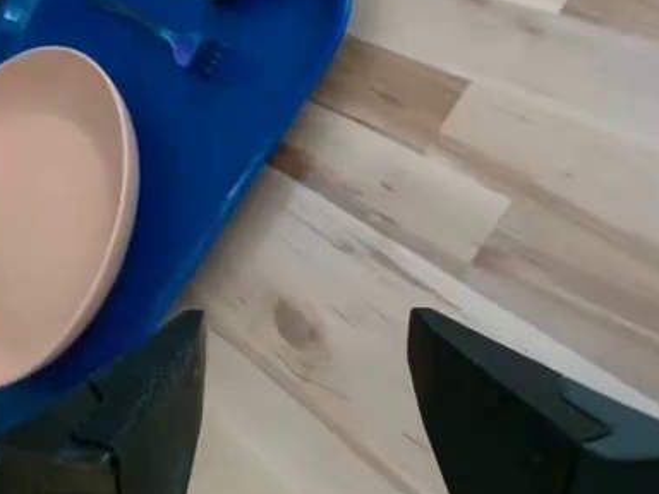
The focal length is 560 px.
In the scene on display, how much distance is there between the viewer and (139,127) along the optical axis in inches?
14.96

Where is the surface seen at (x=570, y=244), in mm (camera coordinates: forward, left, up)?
(253, -102, 1)

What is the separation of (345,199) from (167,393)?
0.775ft

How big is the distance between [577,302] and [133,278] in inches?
9.92

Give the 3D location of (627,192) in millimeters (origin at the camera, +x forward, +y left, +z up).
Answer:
(249, -124, 23)

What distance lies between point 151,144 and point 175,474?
1.063ft

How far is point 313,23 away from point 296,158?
8.6cm

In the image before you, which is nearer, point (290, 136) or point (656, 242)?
point (656, 242)

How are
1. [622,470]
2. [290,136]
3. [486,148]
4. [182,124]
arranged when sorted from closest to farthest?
1. [622,470]
2. [486,148]
3. [290,136]
4. [182,124]

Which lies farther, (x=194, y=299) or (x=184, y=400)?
(x=194, y=299)

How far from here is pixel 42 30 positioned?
1.503 feet

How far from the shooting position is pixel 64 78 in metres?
0.391

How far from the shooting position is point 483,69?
28.7cm

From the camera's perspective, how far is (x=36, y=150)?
0.417m

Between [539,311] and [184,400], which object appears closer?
[184,400]

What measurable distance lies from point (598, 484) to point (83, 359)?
0.350 meters

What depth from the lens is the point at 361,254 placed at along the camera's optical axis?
0.292 m

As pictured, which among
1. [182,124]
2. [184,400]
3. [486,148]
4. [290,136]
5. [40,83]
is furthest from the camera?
[40,83]

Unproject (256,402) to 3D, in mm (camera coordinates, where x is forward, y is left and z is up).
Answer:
(297, 40, -83)

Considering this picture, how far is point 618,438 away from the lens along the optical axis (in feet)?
0.213

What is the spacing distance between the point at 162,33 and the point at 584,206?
300 mm

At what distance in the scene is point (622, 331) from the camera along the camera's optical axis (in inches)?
9.37

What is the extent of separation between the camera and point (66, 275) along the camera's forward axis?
0.369 metres
